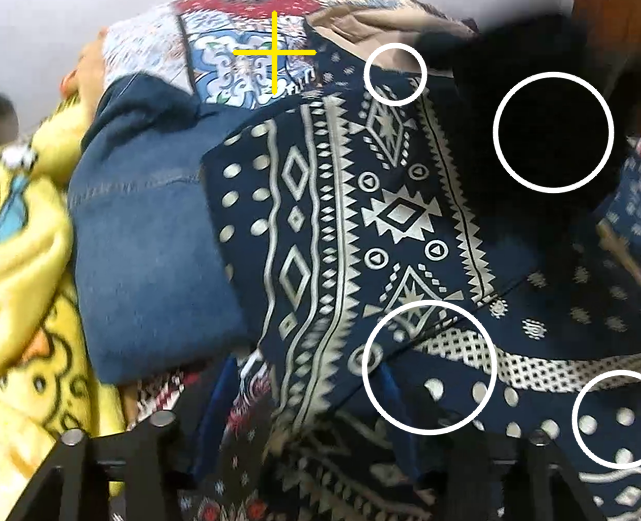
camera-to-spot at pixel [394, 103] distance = 16.2 centimetres.
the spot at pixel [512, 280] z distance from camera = 13.1 centimetres.
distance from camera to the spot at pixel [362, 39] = 29.6 centimetres.
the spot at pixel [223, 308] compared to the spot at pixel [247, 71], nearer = The spot at pixel [223, 308].
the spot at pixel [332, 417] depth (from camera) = 10.9 centimetres.
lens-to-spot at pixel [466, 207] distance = 14.9 centimetres.
